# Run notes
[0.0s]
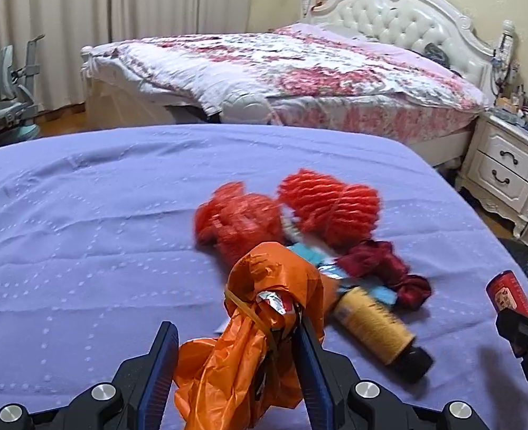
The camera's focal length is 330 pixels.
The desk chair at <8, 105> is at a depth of 157.4cm.
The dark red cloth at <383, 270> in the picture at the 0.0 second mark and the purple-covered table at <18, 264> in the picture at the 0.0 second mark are 27.3cm apart.
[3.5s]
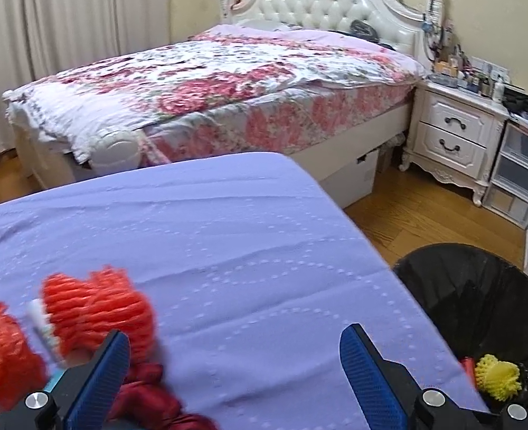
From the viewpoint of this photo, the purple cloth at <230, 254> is 25.4cm away.
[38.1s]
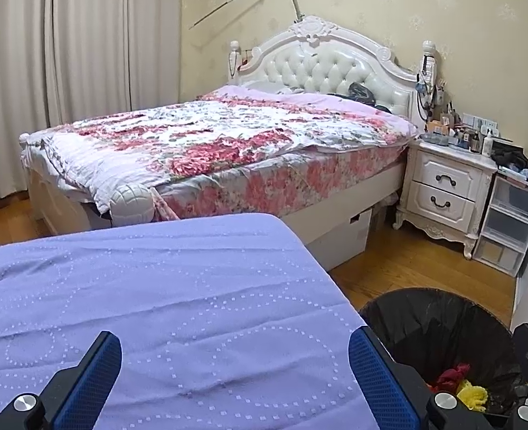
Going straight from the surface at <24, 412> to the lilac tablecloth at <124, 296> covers 28.3cm.
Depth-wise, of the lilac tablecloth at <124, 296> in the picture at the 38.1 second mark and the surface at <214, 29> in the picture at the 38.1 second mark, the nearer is the lilac tablecloth at <124, 296> in the picture at the 38.1 second mark.
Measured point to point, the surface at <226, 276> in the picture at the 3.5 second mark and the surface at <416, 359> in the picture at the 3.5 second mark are 14.6cm apart.
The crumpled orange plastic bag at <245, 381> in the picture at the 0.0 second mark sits 8.5cm from the camera.
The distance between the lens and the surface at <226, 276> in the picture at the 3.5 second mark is 23.4cm.
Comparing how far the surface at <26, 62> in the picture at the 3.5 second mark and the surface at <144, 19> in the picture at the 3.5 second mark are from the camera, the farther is the surface at <144, 19> in the picture at the 3.5 second mark.
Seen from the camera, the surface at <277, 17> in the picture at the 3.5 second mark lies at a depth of 224.5cm.
